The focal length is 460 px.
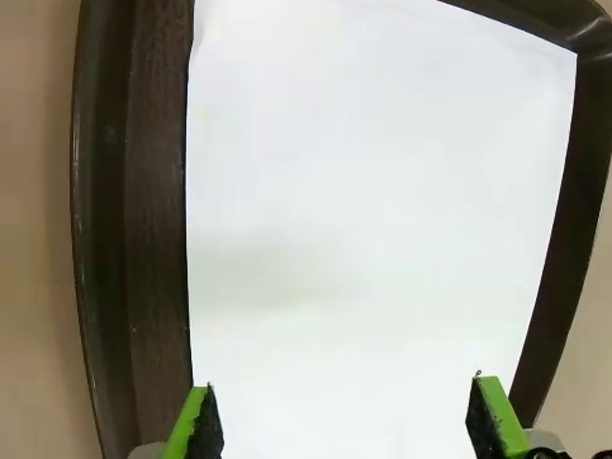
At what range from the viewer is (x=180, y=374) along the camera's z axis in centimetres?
20.2

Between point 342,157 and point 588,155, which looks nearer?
point 342,157

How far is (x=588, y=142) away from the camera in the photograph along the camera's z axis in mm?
248

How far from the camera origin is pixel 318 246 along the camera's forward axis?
21.0cm

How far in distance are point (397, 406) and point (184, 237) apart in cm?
16.8

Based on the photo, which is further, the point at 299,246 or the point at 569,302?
the point at 569,302

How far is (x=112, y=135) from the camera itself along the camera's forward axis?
0.522 ft

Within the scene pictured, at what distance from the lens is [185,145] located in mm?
176

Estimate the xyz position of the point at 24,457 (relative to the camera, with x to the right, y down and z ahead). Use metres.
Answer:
(-0.151, 0.118, 0.189)

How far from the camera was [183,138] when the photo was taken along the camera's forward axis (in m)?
0.175

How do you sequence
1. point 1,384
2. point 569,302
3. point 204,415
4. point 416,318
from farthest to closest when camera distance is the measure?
point 569,302
point 416,318
point 1,384
point 204,415

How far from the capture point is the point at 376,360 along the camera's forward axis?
244 mm

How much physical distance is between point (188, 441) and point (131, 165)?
0.108 m

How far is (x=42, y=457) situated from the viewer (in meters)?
0.193

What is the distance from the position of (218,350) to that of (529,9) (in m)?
0.244

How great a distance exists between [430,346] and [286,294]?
102mm

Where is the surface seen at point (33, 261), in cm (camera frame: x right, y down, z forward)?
(-11.6, 1.3, 17.1)

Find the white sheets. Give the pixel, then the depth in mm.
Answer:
[373, 231], 219 mm
